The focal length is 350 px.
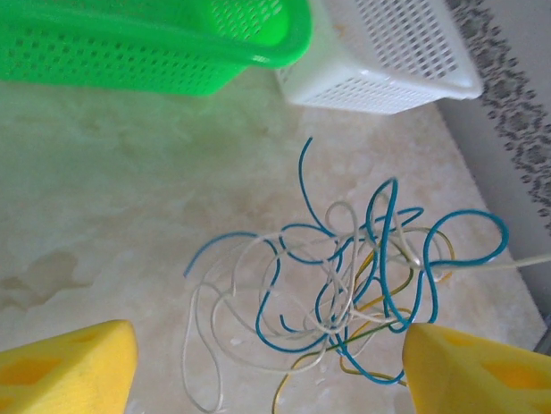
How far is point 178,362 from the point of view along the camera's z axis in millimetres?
222

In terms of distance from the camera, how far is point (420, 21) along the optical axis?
1.501 ft

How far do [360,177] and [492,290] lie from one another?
25.8cm

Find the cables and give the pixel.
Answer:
(345, 279)

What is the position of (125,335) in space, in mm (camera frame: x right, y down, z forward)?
(-38, 33, 87)

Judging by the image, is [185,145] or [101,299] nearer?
[101,299]

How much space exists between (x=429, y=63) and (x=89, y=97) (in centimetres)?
39.9

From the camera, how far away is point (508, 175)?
1.950 feet

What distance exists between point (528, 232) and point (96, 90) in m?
0.66

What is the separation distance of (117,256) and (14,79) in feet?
0.43

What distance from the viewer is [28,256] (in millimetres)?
197

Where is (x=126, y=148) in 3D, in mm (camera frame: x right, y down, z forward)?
(-109, -42, 254)

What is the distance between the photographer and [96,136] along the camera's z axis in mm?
245

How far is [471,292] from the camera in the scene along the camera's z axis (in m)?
0.44

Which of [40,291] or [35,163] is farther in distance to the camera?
[35,163]

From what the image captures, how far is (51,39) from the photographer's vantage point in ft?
0.59

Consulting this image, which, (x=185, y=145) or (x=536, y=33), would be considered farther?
(x=536, y=33)

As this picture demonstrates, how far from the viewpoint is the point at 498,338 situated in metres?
0.44
